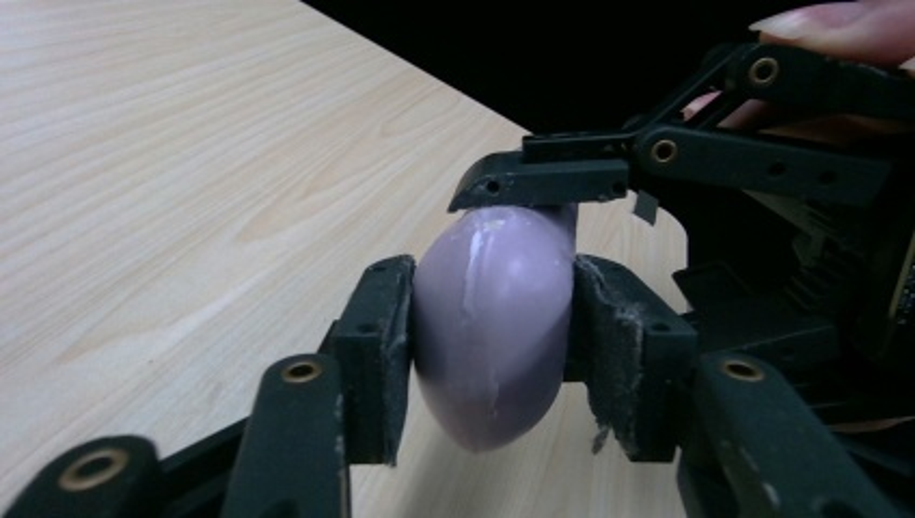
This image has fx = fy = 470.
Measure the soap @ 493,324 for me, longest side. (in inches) Approximately 1.8 inches.
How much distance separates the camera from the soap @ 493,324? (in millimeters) Approximately 80 millimeters.
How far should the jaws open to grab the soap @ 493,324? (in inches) Approximately 1.1 inches.
